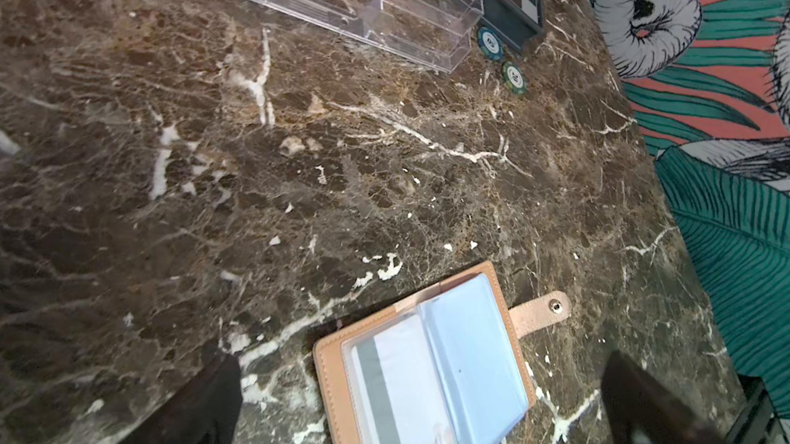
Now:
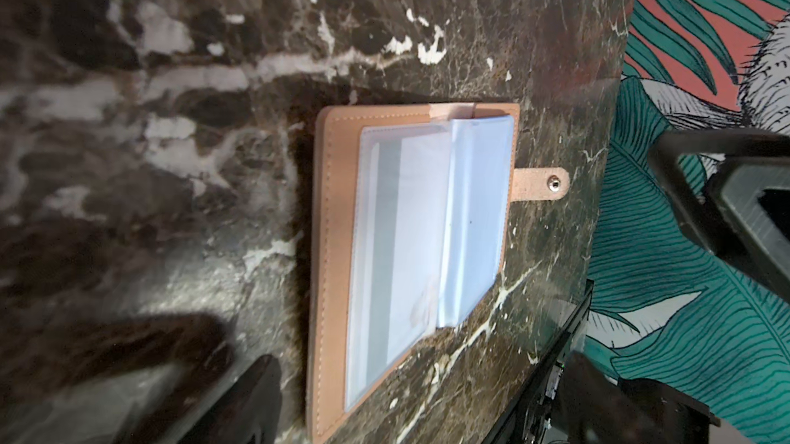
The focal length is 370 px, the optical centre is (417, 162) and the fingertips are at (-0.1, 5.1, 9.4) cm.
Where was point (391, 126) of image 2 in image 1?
[364, 332]
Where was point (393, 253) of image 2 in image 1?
[392, 413]
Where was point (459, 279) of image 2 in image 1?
[468, 420]
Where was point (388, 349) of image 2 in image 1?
out of view
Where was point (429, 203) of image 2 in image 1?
[415, 369]
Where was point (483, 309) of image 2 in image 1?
out of view
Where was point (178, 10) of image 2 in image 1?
[242, 329]
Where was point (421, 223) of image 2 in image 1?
[412, 386]
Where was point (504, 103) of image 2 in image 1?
[475, 265]
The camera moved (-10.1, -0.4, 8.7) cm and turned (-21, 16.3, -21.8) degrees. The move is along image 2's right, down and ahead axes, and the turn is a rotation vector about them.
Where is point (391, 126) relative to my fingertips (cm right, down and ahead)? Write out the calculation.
Same point in image 1: (364, 332)
Lens distortion: small
Without the rotation = (364, 332) rotated by (21, -16.3, 21.8) degrees = (223, 145)
Shift in x = 223 - 391 = -168 px
Pixels from centre = 223 - 417 = -194 px
Depth = (focal length * move right - pixels from centre * move ahead) / shift = (370 * (-10.1) - (-194) * 8.7) / (-168) = (-3737 - (-1687.8)) / (-168) = -2049.2 / (-168) = 12.2 cm
Right of the camera = (x - centre x) * depth / focal length = (391 - 417) * 12.2 / 370 = -0.9 cm
Down from the camera = (y - centre y) * depth / focal length = (126 - 162) * 12.2 / 370 = -1.2 cm
From the fingertips = (right, down, depth) - fingertips = (-0.9, -1.2, 12.2) - (-0.1, 5.1, 9.4) = (-0.8, -6.3, 2.8) cm
Would closing now pinch that exact spot? no
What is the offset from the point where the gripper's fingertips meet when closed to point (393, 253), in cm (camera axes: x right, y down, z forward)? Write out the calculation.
Same point in image 1: (392, 413)
Lens distortion: small
Without the rotation = (392, 413) rotated by (21, -16.3, 21.8) degrees = (231, 220)
Shift in x = 231 - 393 = -162 px
Pixels from centre = 231 - 417 = -186 px
Depth = (focal length * move right - pixels from centre * move ahead) / shift = (370 * (-10.1) - (-186) * 8.7) / (-162) = (-3737 - (-1618.2)) / (-162) = -2118.8 / (-162) = 13.1 cm
Right of the camera: about -0.8 cm
Down from the camera: about 3.0 cm
From the fingertips = (right, down, depth) - fingertips = (-0.8, 3.0, 13.1) - (-0.1, 5.1, 9.4) = (-0.7, -2.1, 3.7) cm
Would closing now pinch that exact spot? no
